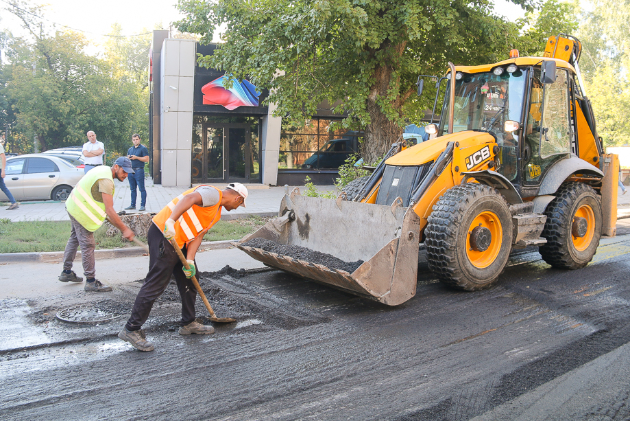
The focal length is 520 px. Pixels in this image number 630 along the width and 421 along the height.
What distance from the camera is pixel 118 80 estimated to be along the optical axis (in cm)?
3795

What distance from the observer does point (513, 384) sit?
12.7 feet

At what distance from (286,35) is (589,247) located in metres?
6.43

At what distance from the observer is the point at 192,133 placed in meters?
20.4

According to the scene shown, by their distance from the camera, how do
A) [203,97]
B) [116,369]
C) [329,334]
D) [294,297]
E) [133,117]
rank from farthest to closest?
[133,117]
[203,97]
[294,297]
[329,334]
[116,369]

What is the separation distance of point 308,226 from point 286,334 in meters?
2.24

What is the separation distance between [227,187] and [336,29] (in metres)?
6.68

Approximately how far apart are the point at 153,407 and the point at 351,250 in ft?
10.6

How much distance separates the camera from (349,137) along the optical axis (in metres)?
22.2

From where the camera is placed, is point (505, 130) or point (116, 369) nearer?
point (116, 369)

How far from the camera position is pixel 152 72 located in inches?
878

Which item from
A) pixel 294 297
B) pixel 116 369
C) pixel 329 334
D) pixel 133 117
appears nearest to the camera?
pixel 116 369

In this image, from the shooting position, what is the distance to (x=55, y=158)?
15094 mm

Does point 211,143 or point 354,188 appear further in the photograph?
point 211,143

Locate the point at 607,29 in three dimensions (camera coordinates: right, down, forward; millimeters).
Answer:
(23131, -14245, 40681)

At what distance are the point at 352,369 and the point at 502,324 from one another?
1.86m

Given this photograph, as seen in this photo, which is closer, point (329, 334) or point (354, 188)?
point (329, 334)

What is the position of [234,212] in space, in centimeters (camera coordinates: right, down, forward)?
(-193, 5, 1251)

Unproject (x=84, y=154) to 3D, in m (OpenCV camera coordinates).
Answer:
(-3.90, -0.95, 8.89)

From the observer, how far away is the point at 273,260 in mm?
6343

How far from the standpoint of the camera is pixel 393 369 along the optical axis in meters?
4.13

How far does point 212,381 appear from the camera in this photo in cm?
391

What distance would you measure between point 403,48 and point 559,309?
733cm
